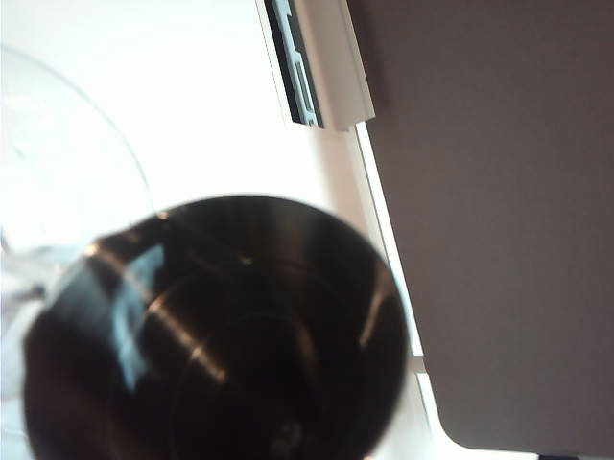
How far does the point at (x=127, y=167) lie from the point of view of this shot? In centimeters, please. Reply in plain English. Measured from the camera, the point at (x=127, y=167) is 31.5 cm away.
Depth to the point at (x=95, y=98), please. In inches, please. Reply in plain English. Looking through the camera, the point at (x=95, y=98) is about 12.2 in away.
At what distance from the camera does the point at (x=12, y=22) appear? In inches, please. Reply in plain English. Seen from the camera, the point at (x=12, y=22) lies at a depth of 10.9 in.
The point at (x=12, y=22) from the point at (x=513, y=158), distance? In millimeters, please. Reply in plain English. The 3D distance between the point at (x=12, y=22) and the point at (x=513, y=158) comes to 443 mm.
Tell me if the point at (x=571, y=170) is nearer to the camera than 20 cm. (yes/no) No
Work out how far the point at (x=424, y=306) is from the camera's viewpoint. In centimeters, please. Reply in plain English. The range from the camera to the point at (x=424, y=306) is 53.4 cm.
